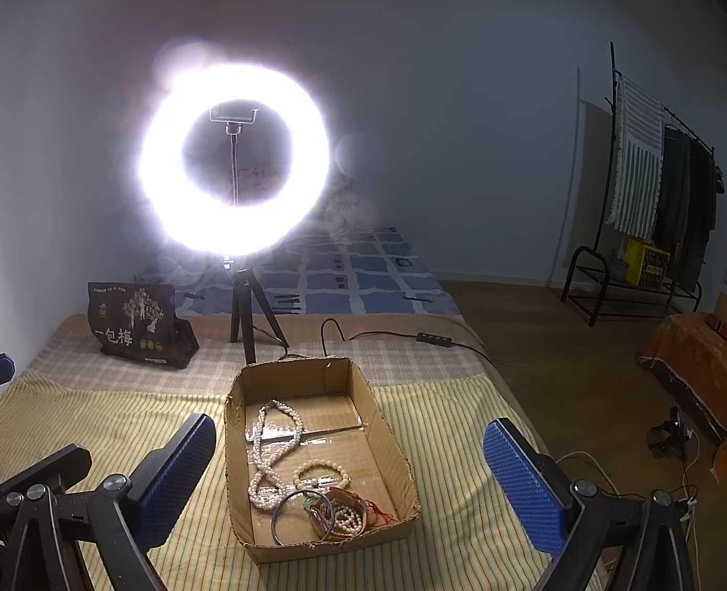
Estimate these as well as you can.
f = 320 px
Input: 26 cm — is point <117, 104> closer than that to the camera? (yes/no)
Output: No.
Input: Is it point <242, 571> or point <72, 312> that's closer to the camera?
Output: point <242, 571>
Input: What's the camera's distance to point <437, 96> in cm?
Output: 148.6
